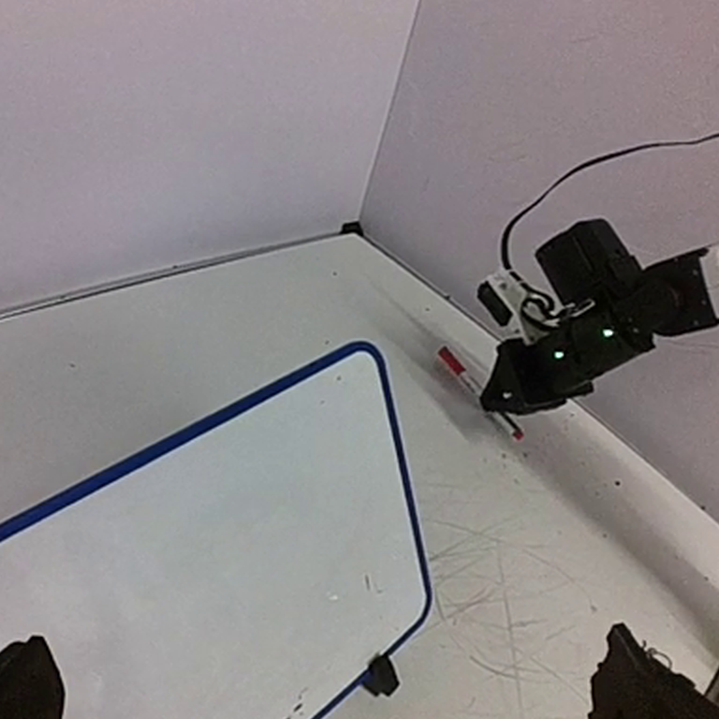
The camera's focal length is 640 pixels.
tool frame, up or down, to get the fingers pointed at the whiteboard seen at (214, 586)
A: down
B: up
A
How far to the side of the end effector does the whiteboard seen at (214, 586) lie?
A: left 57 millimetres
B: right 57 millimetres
A
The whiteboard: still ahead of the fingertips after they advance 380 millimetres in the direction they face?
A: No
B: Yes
A
